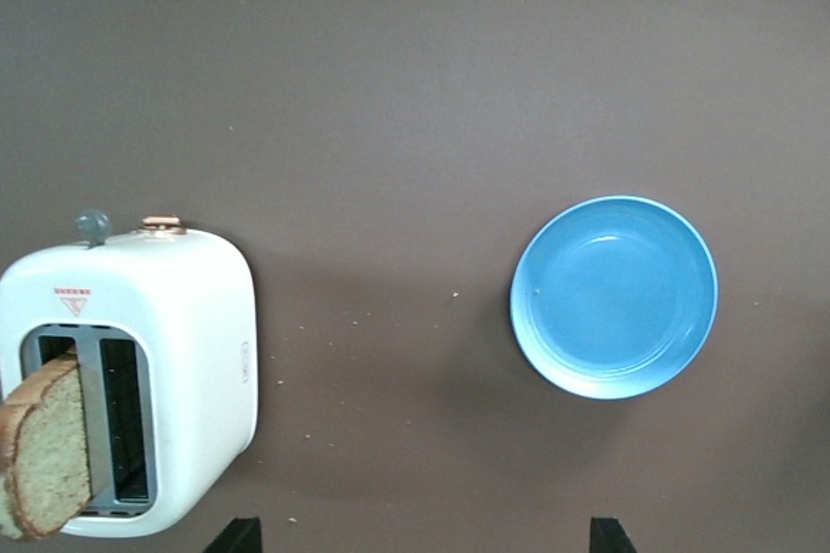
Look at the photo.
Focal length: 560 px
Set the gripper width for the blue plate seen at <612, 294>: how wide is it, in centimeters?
Best guess: 19.7 centimeters.

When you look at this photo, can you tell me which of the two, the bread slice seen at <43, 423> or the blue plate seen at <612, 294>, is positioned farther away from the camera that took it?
The more distant is the blue plate.

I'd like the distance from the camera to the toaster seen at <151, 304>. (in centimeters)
38.0 centimeters from the camera.

